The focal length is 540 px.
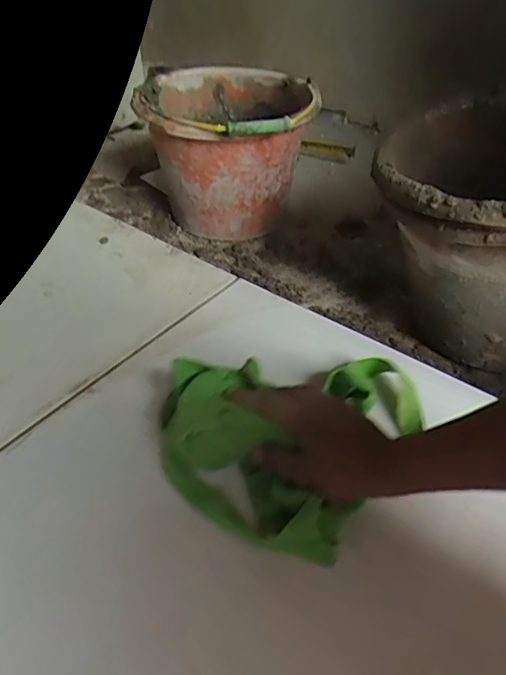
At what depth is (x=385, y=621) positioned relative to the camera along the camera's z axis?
0.418 metres

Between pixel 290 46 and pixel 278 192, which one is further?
pixel 290 46

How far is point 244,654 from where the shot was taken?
407 mm

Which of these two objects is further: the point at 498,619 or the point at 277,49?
the point at 277,49

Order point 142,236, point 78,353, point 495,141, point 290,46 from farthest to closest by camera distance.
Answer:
point 290,46 > point 142,236 > point 495,141 > point 78,353

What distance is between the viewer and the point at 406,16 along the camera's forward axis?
0.946 m

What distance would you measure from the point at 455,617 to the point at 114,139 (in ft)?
3.744

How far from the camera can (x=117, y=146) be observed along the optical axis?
1.177 m

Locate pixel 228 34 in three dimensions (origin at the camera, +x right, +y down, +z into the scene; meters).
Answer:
(-0.062, -0.774, 1.373)

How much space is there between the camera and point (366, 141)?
1.193 meters

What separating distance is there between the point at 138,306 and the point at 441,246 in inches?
14.29

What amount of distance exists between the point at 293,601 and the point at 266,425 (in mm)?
136

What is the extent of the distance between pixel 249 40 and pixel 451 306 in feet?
3.583

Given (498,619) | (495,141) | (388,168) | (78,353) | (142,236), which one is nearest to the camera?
(498,619)

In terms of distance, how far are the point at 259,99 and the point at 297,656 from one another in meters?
0.854

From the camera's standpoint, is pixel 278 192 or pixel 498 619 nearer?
pixel 498 619

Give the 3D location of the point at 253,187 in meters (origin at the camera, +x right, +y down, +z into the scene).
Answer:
(0.001, -0.220, 0.792)

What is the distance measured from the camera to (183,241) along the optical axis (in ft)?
2.866

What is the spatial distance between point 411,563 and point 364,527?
0.147 ft

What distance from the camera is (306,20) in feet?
3.937

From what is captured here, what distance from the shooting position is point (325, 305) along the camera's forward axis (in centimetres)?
74.2

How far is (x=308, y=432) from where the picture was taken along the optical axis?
0.448 meters

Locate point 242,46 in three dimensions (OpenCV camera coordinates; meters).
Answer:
(-0.028, -0.752, 1.390)
